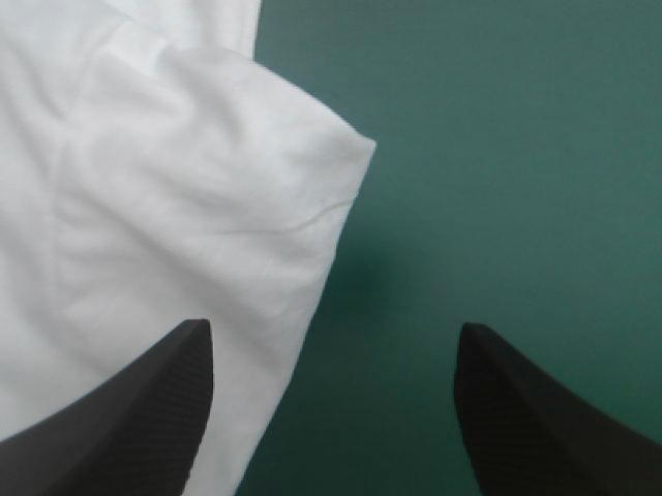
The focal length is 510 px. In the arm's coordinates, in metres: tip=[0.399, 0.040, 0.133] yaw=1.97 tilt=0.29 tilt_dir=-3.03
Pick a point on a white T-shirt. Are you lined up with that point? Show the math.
White T-shirt: at (178, 185)
Where the gripper would land: (321, 308)
Offset right in the image: about -0.043 m
Offset up in the image: about 0.040 m
Image right, in the arm's axes = (cos(yaw), sin(yaw)) = (cos(1.97), sin(1.97)) = (-0.389, 0.921)
Image up, in the arm's axes = (-sin(yaw), cos(yaw)) = (-0.921, -0.389)
Move = offset right * image right + offset up * image up = -0.043 * (-0.389, 0.921) + 0.040 * (-0.921, -0.389) = (-0.020, -0.055) m
Target = tip + move = (0.399, 0.040) + (-0.020, -0.055) = (0.379, -0.015) m
Length of the move = sqrt((-0.020)^2 + (-0.055)^2) = 0.059 m
Lined up (within 0.02 m)? 0.059 >= 0.02, so no
